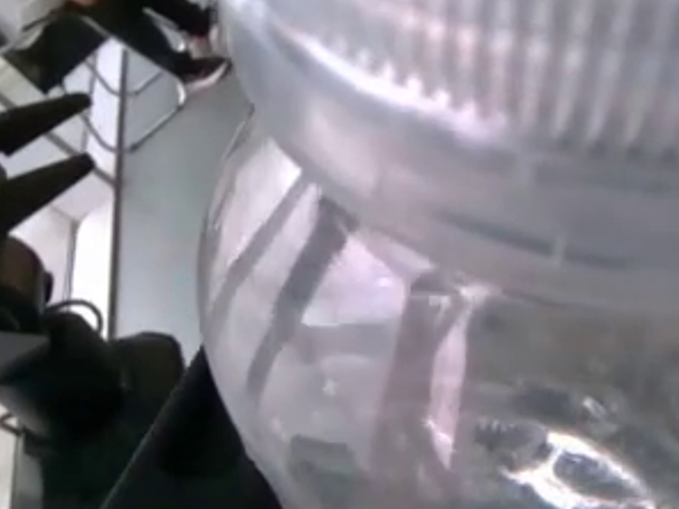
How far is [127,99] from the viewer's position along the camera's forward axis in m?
3.42

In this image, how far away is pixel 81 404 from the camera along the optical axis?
0.59m

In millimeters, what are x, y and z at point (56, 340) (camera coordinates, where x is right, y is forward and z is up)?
(-205, 573, -64)

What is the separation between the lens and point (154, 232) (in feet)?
8.41

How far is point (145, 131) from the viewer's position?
3149 mm

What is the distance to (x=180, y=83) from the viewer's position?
3.21m

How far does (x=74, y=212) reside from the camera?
298.5cm

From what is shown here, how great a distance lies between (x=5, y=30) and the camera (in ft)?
9.27

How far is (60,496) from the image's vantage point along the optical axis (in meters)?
0.58

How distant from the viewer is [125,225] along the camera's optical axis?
2.72 metres
